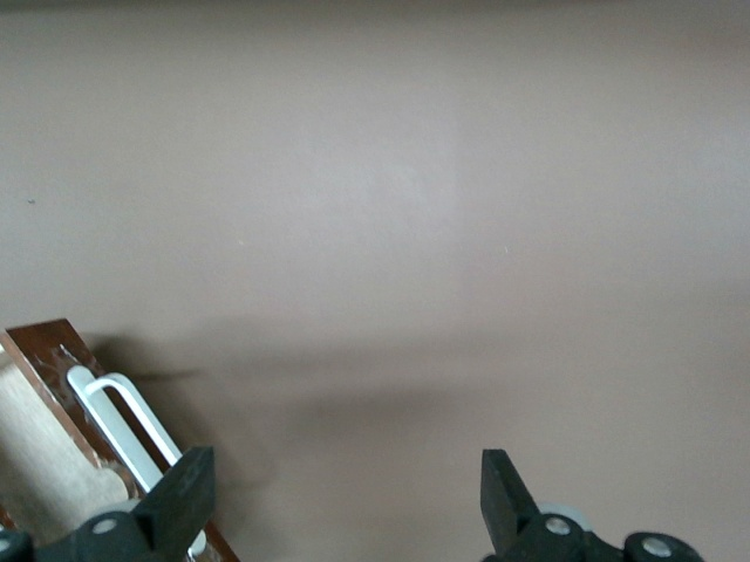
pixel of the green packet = can't see any green packet
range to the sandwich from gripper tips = not in view
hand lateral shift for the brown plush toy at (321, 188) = not in frame
